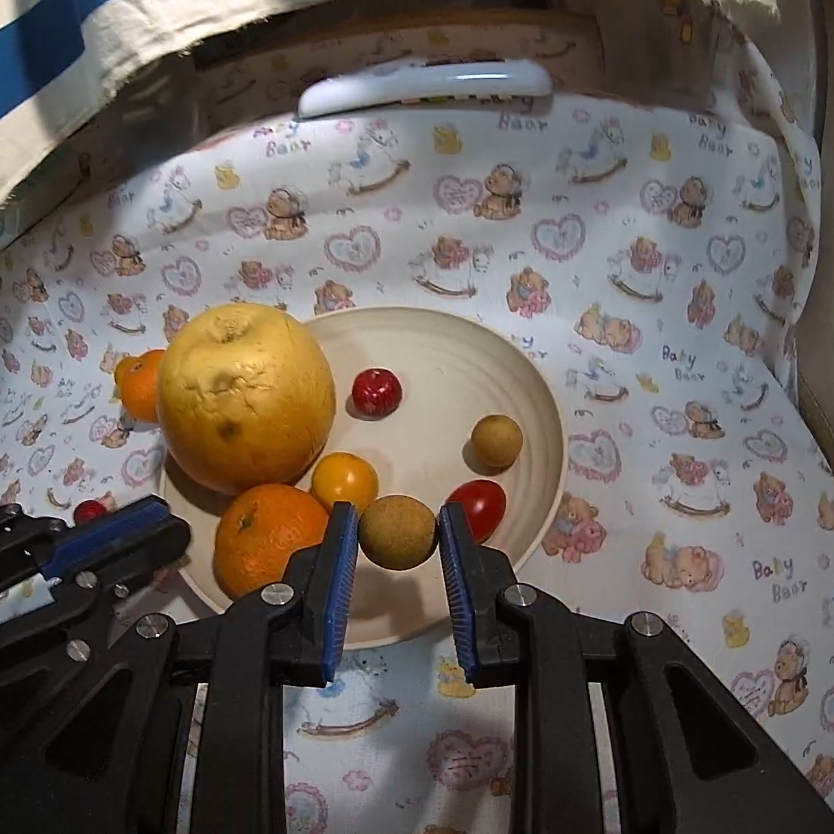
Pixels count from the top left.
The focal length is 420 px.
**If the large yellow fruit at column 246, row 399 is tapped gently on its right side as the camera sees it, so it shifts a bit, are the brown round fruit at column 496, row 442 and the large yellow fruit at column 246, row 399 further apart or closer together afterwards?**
further apart

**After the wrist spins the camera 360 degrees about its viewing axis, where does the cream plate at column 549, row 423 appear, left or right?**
right

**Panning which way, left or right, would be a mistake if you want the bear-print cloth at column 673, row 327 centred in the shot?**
left

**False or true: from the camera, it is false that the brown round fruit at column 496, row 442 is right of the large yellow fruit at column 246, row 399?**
false

